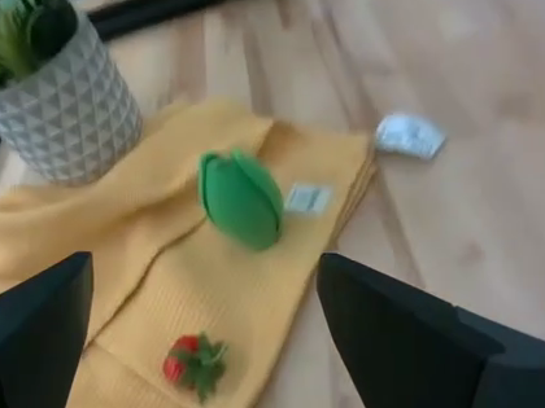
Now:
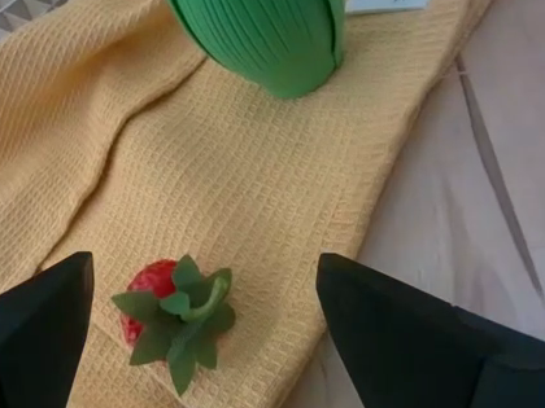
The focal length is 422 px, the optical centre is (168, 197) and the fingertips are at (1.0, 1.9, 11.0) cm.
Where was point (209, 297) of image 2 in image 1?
[218, 352]
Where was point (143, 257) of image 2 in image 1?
[169, 334]
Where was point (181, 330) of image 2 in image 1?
[200, 372]
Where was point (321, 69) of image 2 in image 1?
[270, 239]
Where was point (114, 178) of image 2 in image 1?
[149, 285]
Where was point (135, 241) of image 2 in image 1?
[163, 324]
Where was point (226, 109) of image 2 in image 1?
[216, 252]
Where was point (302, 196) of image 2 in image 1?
[260, 305]
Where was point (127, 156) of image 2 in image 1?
[158, 273]
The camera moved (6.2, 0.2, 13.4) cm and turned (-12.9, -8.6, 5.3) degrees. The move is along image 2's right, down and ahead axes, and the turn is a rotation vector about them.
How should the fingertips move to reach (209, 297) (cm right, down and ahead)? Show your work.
Match in image 1: (218, 352)
Lens distortion: small
Without the rotation = (218, 352) rotated by (12.9, 8.6, -5.3) degrees = (289, 246)
Shift in x = 289 - 209 = 80 px
Pixels from centre = 289 - 168 = 121 px
Depth = (focal length * move right - pixels from centre * move ahead) / shift = (422 * 6.2 - 121 * 13.4) / 80 = (2616.4 - 1621.4) / 80 = 995 / 80 = 12.4 cm
Right of the camera = (x - centre x) * depth / focal length = (209 - 168) * 12.4 / 422 = 1.2 cm
Down from the camera = (y - centre y) * depth / focal length = (297 - 197) * 12.4 / 422 = 2.9 cm
Offset = (right, down, depth) - fingertips = (1.2, 2.9, 12.4) - (1.0, 1.9, 11.0) = (0.2, 1.0, 1.4) cm
Between the fingers? maybe
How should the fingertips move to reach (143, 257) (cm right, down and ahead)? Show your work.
Match in image 1: (169, 334)
Lens distortion: small
Without the rotation = (169, 334) rotated by (12.9, 8.6, -5.3) degrees = (240, 232)
Shift in x = 240 - 143 = 97 px
Pixels from centre = 240 - 168 = 72 px
Depth = (focal length * move right - pixels from centre * move ahead) / shift = (422 * 6.2 - 72 * 13.4) / 97 = (2616.4 - 964.8) / 97 = 1651.6 / 97 = 17.0 cm
Right of the camera = (x - centre x) * depth / focal length = (143 - 168) * 17.0 / 422 = -1.0 cm
Down from the camera = (y - centre y) * depth / focal length = (257 - 197) * 17.0 / 422 = 2.4 cm
Offset = (right, down, depth) - fingertips = (-1.0, 2.4, 17.0) - (1.0, 1.9, 11.0) = (-2.0, 0.5, 6.0) cm
Between the fingers? no
